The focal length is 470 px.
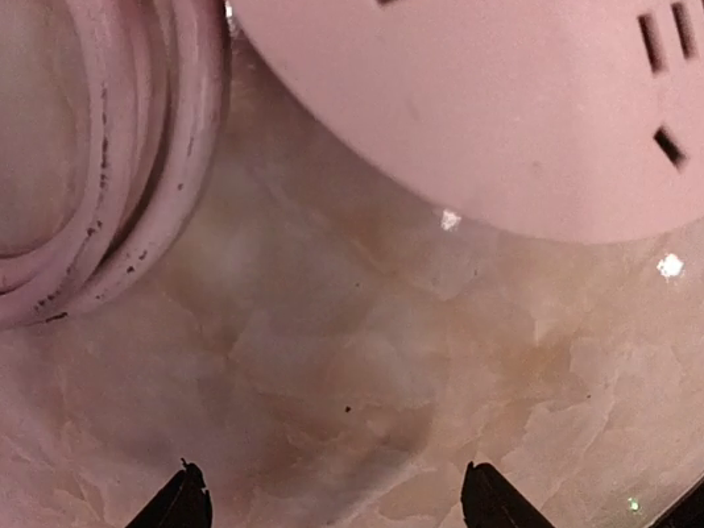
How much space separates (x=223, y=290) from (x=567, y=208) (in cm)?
6.3

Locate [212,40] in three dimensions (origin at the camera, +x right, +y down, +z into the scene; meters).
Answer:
(-0.022, -0.036, 0.066)

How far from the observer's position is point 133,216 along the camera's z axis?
77mm

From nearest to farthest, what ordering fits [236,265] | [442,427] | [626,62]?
[626,62]
[236,265]
[442,427]

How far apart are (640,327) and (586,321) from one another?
19 millimetres

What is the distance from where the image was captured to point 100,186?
0.071 m

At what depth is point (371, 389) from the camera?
102 mm

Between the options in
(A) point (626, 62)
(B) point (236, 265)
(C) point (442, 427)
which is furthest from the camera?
(C) point (442, 427)

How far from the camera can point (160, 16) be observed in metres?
0.064

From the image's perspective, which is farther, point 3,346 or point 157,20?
point 3,346

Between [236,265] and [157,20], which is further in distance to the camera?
[236,265]

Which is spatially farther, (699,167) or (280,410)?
(280,410)

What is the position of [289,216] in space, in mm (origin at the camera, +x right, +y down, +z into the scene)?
(-11, -8, 82)

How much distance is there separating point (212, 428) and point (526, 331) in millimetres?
77

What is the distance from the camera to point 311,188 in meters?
0.080

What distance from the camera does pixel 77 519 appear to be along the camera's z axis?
122mm

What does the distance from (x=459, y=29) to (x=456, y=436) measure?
0.099 meters

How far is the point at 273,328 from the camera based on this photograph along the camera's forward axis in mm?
92

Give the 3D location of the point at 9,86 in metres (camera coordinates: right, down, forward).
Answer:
(-0.061, -0.032, 0.064)

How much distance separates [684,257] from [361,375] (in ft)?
0.278

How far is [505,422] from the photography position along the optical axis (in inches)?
4.43

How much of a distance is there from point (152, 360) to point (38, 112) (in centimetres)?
5.6

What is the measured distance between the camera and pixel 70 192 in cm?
7.5
